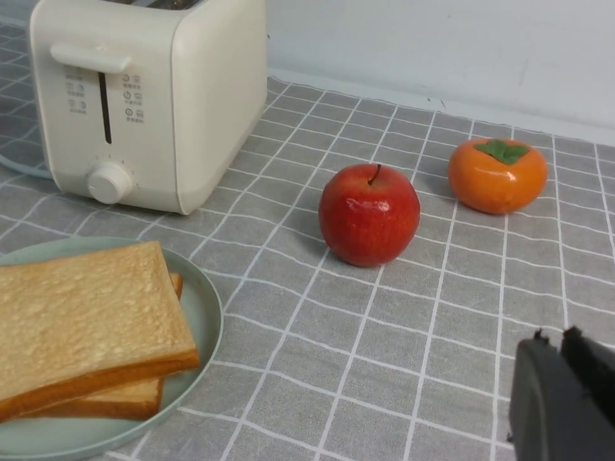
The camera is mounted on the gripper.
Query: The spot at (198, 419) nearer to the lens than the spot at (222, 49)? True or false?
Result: true
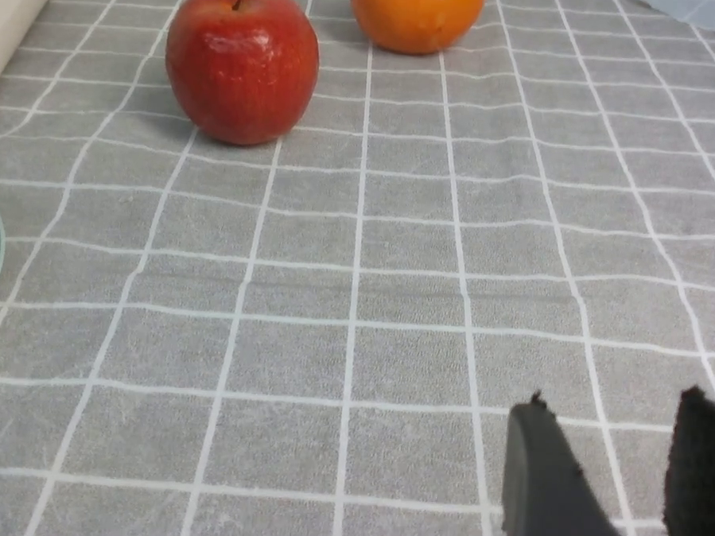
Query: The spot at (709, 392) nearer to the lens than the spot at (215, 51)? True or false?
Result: true
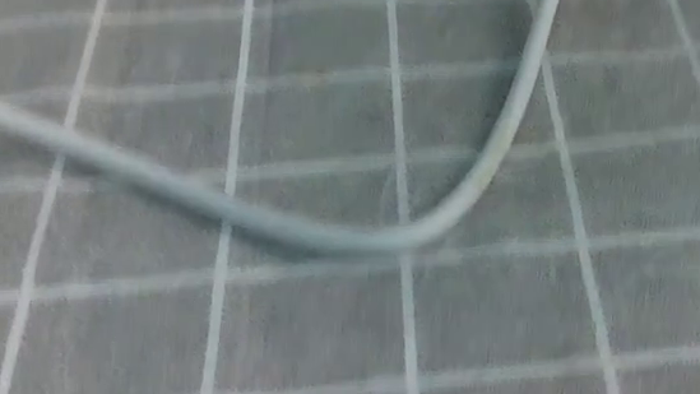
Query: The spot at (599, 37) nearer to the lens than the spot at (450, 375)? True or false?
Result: false
